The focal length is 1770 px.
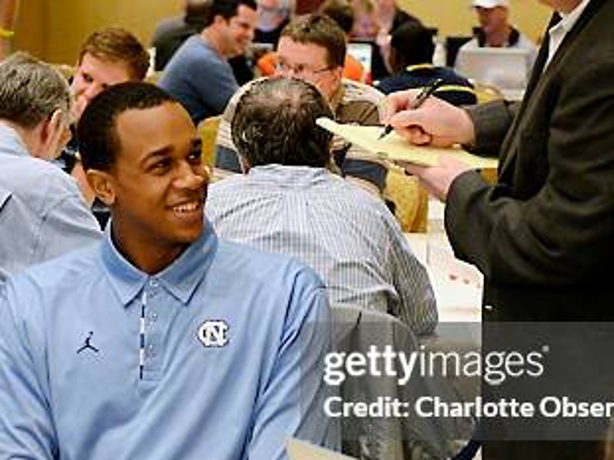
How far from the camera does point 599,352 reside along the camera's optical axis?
2.88 metres

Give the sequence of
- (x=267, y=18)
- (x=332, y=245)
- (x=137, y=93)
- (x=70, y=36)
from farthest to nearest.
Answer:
(x=70, y=36), (x=267, y=18), (x=332, y=245), (x=137, y=93)

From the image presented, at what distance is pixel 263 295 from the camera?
303 centimetres

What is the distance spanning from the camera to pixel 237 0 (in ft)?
33.6

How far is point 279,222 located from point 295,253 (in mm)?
87

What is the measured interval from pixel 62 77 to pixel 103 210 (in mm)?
776

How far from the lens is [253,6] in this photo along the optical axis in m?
10.4

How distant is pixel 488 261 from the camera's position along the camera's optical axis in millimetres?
2922

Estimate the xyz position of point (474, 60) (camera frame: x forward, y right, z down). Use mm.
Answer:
(11361, 1062, -1077)

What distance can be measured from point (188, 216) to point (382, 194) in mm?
3210

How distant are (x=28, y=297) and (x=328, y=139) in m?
1.50

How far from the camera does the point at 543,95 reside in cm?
285

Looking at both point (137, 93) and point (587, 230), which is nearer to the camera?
point (587, 230)

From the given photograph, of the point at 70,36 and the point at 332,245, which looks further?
the point at 70,36

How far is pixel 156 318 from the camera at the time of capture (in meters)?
2.99

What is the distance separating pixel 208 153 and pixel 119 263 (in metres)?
4.71

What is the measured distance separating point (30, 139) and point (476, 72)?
23.0 feet

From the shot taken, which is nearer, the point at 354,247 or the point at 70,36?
the point at 354,247

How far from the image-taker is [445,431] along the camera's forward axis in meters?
3.52

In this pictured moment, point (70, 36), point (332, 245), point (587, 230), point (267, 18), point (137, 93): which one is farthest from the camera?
point (70, 36)

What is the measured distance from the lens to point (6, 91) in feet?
15.0

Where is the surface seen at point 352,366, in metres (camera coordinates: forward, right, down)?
(3.48, 0.09, 0.27)

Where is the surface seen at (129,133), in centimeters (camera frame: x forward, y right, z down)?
(325, -33, -18)
